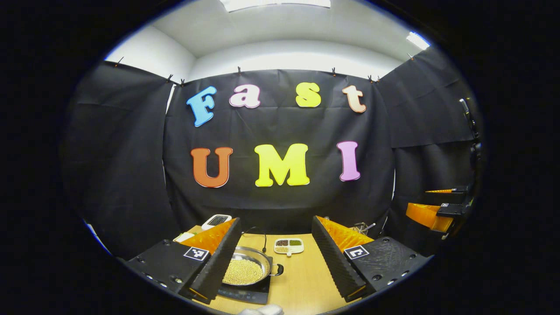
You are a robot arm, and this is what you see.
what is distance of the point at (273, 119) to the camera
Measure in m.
0.860

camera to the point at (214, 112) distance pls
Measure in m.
0.856

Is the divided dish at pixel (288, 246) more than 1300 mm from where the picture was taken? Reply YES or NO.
NO

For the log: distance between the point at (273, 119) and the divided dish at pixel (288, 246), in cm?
84.9

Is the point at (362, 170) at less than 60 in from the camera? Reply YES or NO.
YES

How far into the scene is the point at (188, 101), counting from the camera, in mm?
864

